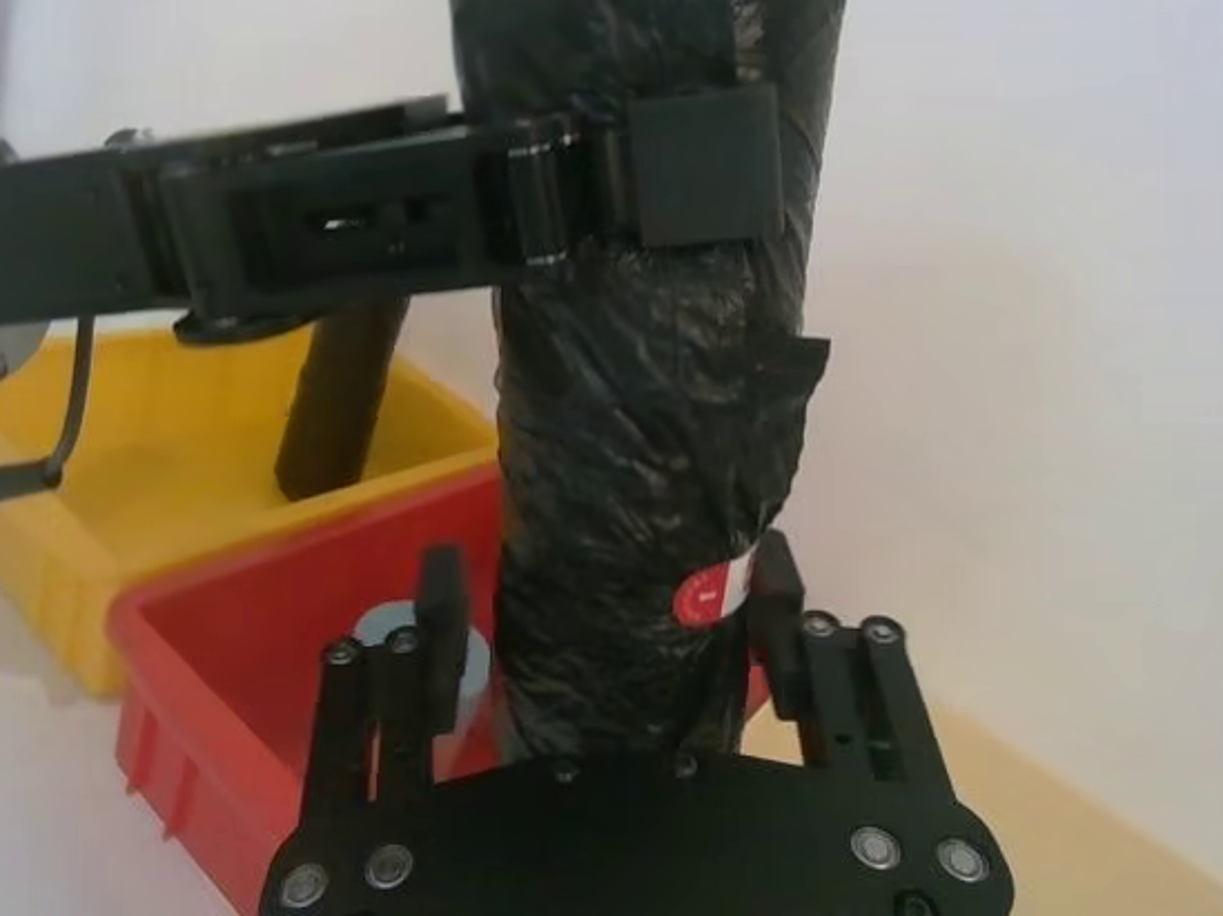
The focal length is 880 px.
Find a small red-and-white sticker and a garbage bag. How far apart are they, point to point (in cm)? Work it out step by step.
Small red-and-white sticker: pixel (713, 591), depth ~ 13.8 cm
Garbage bag: pixel (658, 371), depth ~ 12.1 cm
Difference across the image ~ 3.6 cm
Depth difference = 13.8 - 12.1 = 1.7 cm
Straight-line distance = sqrt(difference across the image**2 + depth difference**2) = sqrt(3.6**2 + 1.7**2) = 4.0 cm
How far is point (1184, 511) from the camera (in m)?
0.33
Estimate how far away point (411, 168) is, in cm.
10.7
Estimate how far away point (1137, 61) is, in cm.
31.5
